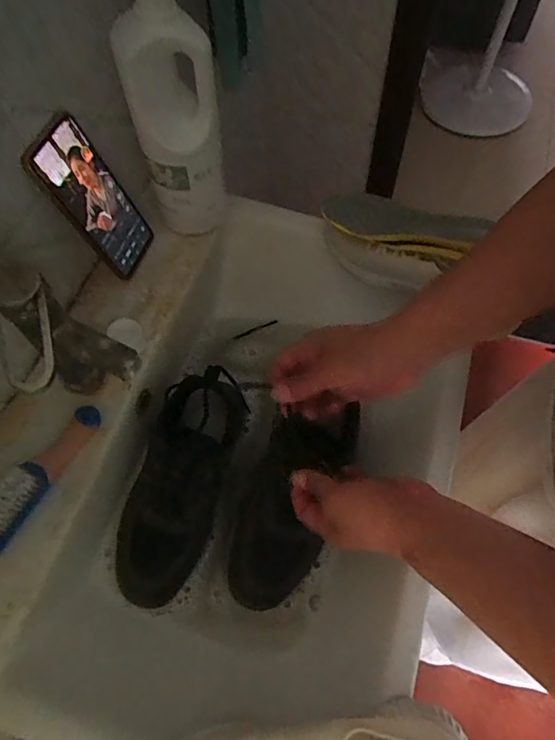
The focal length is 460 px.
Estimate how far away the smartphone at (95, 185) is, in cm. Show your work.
Opposite edges: (39, 133), (144, 256)
Actual size parallel to the image plane ≈ 17.2 cm
Apparent size = sqrt((144 - 39)^2 + (256 - 133)^2) = 162 px
Distance = focal length * actual size / apparent size = 460 * 17.2 / 162 = 48.8 cm
